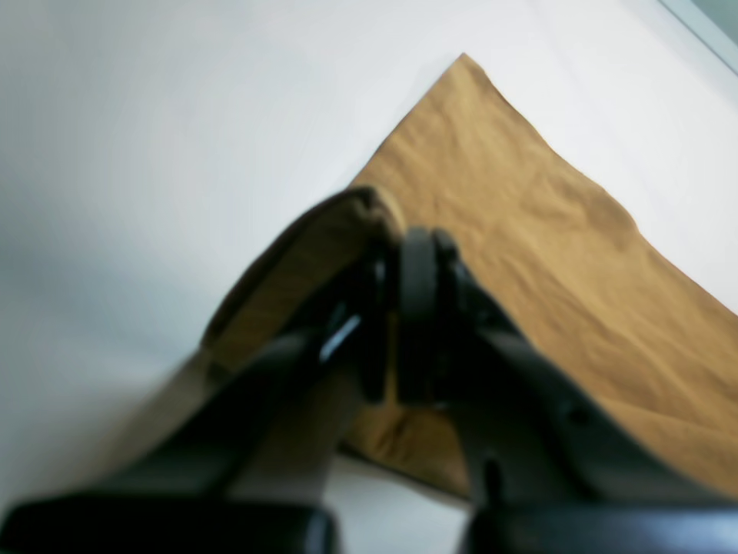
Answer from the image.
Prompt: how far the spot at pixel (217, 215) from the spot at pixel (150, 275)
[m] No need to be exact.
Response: Around 0.04 meters.

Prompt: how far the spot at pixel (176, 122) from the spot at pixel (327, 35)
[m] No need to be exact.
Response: Around 0.12 meters.

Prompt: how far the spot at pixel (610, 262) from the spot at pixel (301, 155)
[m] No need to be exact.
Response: Around 0.23 meters.

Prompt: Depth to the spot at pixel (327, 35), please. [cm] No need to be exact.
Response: Around 29 centimeters.

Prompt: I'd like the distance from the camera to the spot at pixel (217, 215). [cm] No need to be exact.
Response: Around 22 centimeters.

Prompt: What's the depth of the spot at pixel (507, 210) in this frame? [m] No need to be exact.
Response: Around 0.28 meters.

